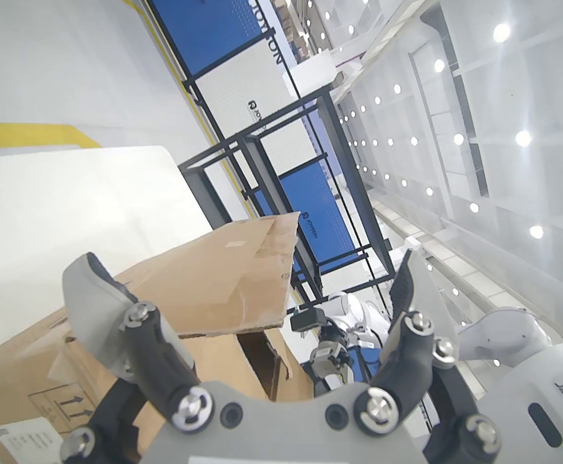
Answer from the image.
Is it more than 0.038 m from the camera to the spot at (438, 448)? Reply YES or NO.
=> YES
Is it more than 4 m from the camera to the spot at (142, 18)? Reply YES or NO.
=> NO
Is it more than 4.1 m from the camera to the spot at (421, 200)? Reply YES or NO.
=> YES
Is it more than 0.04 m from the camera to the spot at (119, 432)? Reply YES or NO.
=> YES
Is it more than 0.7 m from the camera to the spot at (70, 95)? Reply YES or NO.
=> YES
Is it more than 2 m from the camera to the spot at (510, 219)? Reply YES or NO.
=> YES
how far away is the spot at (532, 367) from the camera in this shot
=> 0.38 m
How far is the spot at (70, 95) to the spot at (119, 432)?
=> 1.75 m
